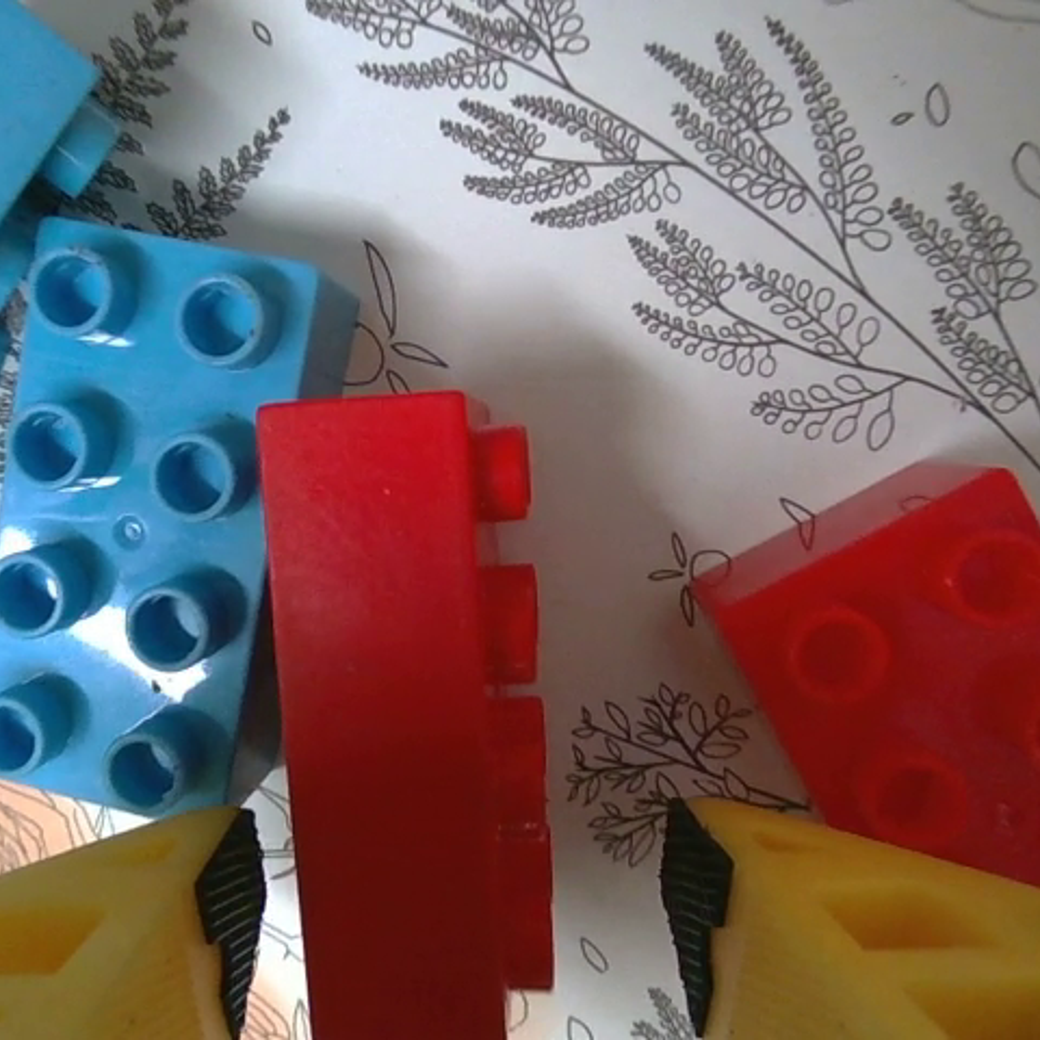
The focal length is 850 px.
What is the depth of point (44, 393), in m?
0.091
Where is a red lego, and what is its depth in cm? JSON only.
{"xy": [399, 622], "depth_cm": 7.5}
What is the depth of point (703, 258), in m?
0.100
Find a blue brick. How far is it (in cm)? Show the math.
Location: (131, 553)
Edges: (97, 801), (202, 245)
Size in pixels = √((202 − 97)² + (801 − 245)²) = 566 px
Physical size ≈ 6.2 cm
Depth = focal length × physical size ÷ size in pixels = 850 × 6.2 ÷ 566 = 9.3 cm
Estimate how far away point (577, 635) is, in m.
0.106
